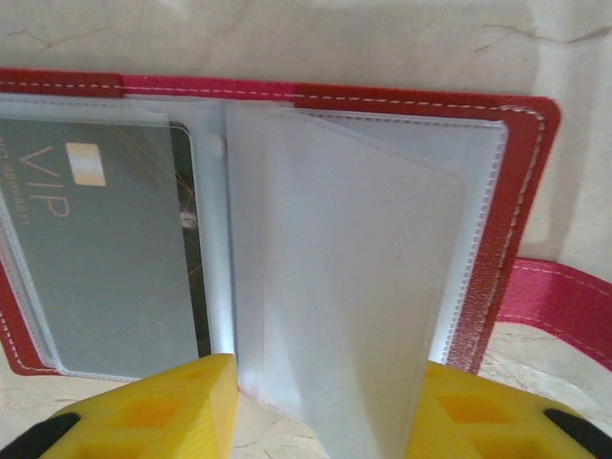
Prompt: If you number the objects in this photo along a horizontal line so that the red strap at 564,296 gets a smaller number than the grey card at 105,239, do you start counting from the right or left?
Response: Right.

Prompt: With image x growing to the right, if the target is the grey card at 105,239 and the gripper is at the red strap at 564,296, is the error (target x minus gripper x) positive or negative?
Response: Negative.

